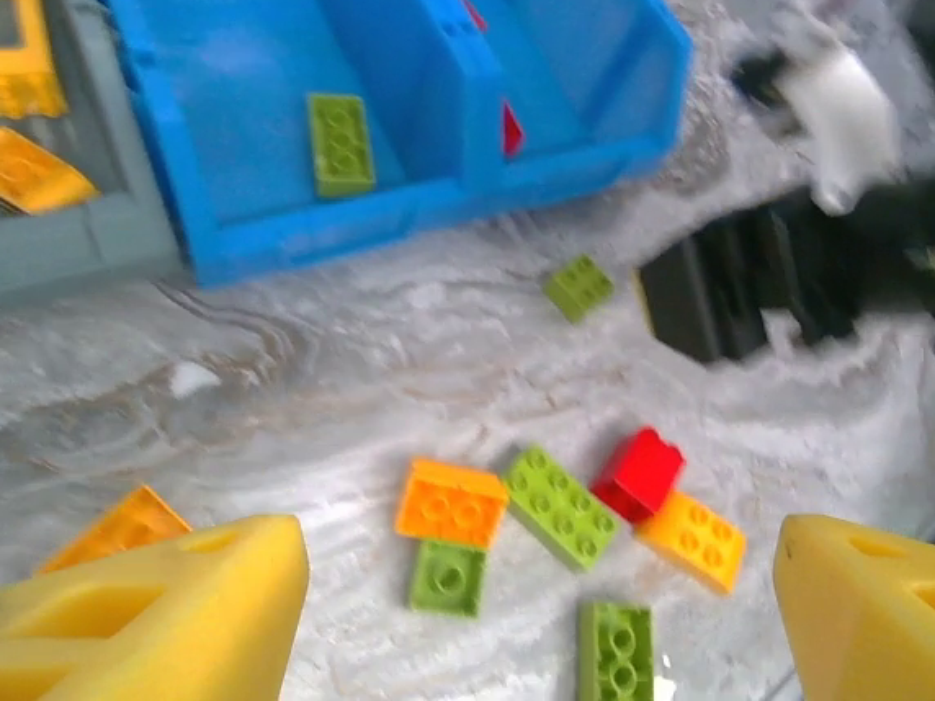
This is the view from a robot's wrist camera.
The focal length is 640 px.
Which horizontal direction in the image must a gripper holding the yellow-orange curved lego seen at <30, 89> go to deliver it to the orange brick seen at <451, 504>, right or left? right
If a crop box centered on the green brick seen at <553, 505> were slid until it was centered on the yellow-orange curved lego seen at <30, 89>, would it slide left or right? left
Holding the gripper still, which way must the orange brick seen at <451, 504> be shifted, right or left as the camera sees it, to end up at the gripper? right
After rotating the image 180 degrees, would the green brick seen at <553, 505> be shown higher than the yellow-orange curved lego seen at <30, 89>? yes
